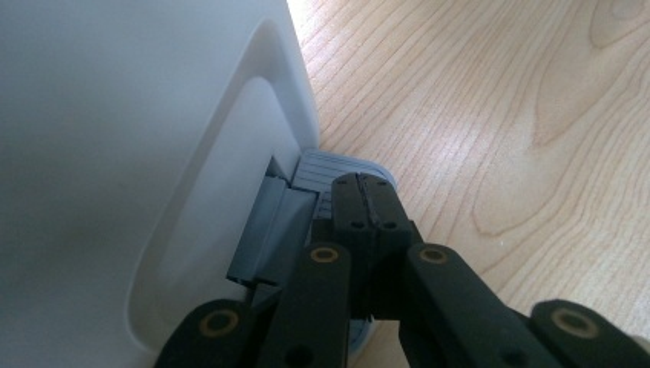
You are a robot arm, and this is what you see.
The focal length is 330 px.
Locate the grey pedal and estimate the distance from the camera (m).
(327, 170), 0.11 metres
